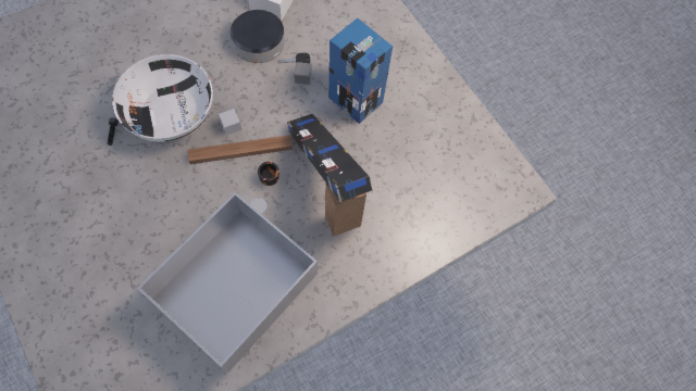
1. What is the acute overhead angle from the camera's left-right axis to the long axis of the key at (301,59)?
7 degrees
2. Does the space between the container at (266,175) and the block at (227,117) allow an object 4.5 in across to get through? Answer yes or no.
No
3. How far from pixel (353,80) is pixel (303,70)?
4.9 in
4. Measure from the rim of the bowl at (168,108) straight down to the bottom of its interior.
1.6 in
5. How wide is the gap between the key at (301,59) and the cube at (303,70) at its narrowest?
0.4 in
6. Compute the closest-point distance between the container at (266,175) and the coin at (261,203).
0.9 in
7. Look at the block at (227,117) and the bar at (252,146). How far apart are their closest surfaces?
0.8 in
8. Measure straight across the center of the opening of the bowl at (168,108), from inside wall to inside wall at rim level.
5.5 in
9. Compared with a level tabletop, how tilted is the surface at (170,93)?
0 degrees
